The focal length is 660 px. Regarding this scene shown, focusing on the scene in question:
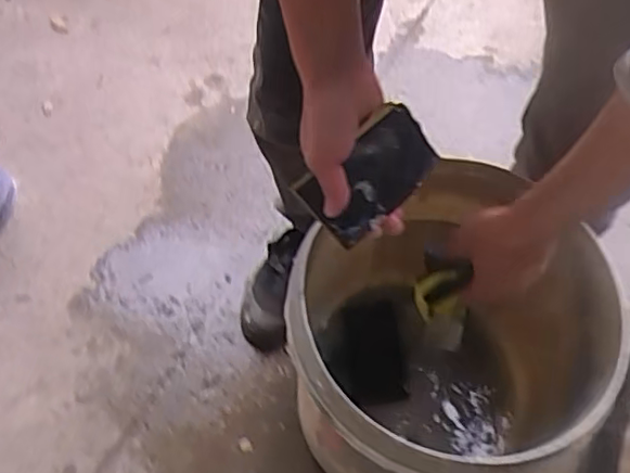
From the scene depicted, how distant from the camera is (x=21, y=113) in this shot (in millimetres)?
1100

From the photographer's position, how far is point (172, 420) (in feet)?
2.87

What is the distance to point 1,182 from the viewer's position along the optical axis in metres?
1.00

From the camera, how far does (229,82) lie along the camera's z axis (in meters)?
1.17

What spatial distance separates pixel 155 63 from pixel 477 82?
59.5 cm

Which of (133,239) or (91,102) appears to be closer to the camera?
(133,239)

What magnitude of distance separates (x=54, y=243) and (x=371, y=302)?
49.7cm

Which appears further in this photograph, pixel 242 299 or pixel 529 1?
pixel 529 1

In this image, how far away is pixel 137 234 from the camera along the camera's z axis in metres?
1.01

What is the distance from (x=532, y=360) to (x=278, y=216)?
1.461 feet

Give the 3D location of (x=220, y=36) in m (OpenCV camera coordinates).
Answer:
(-0.179, -0.379, 1.241)

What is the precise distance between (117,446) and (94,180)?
16.83 inches

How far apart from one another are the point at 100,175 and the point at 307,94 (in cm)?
66.0

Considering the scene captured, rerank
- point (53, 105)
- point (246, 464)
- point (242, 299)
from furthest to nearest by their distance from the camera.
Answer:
point (53, 105), point (242, 299), point (246, 464)

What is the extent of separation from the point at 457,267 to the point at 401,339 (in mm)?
247

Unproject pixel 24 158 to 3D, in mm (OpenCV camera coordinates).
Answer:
(-467, -124, 1052)

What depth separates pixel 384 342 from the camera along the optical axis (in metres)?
0.83

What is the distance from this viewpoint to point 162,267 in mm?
984

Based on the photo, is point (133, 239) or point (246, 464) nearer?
point (246, 464)

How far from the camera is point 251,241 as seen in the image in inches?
40.07

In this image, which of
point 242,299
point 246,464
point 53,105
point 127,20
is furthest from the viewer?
point 127,20

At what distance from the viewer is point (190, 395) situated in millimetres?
891

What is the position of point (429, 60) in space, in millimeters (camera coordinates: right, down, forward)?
(219, -336, 1251)
